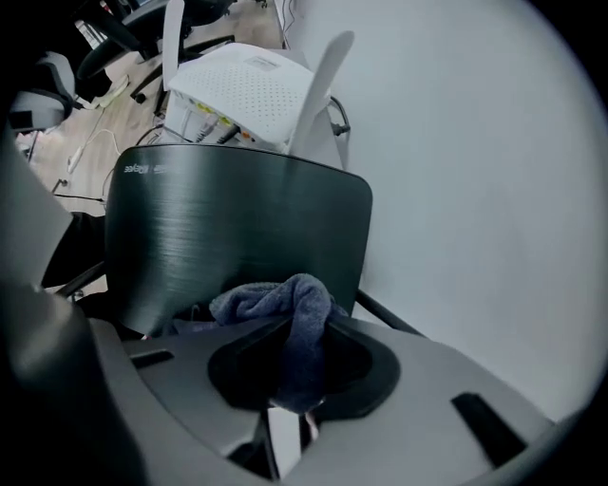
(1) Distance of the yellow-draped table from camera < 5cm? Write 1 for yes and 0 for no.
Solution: There isn't a yellow-draped table in this view.
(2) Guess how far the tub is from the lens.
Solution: I can't see the tub here.
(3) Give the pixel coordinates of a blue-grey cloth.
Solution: (284, 299)
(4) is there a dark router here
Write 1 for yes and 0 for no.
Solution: 1
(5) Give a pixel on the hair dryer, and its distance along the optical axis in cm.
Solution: I can't tell, because I don't see any hair dryer.
